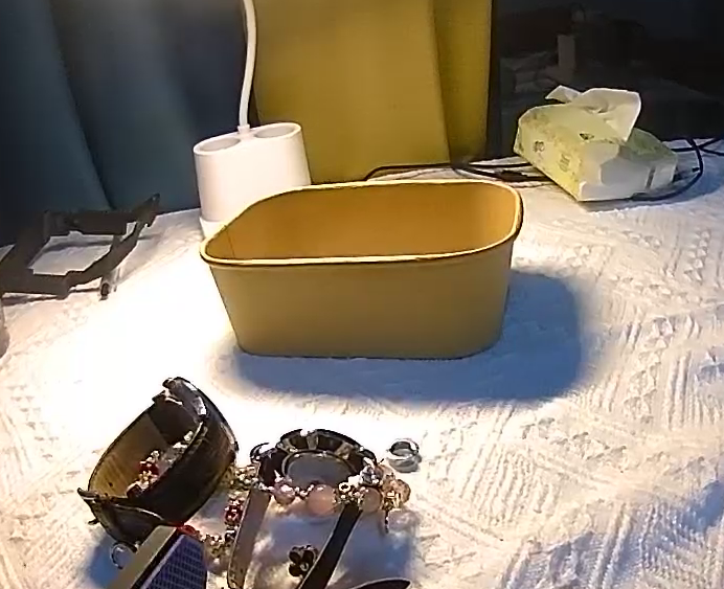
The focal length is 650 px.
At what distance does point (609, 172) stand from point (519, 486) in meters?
0.30

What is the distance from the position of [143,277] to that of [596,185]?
0.34m

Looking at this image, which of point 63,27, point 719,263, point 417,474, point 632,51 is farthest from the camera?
point 632,51

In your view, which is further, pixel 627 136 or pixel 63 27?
pixel 63 27

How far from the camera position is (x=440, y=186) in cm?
38.0

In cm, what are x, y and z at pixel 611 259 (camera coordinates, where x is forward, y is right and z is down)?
(38.1, 15.5, -2.3)

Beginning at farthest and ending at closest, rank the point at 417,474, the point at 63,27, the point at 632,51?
1. the point at 632,51
2. the point at 63,27
3. the point at 417,474

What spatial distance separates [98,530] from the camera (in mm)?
232

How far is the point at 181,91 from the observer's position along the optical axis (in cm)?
55.2

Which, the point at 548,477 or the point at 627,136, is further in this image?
the point at 627,136

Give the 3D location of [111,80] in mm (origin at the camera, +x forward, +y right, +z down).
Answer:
(532, -233, -194)

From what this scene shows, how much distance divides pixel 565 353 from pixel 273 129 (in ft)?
1.11

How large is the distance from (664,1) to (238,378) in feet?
1.96

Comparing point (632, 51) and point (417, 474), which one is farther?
point (632, 51)

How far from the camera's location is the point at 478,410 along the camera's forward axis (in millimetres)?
268

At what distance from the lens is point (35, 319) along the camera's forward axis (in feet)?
1.39

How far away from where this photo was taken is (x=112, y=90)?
53.6 centimetres

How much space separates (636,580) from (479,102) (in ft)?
1.61

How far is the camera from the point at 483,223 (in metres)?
0.37

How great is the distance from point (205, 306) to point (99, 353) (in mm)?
74

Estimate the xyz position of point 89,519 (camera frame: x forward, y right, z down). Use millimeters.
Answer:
(239, -116, 88)

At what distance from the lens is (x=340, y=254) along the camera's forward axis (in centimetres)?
41.2

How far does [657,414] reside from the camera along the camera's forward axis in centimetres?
24.4
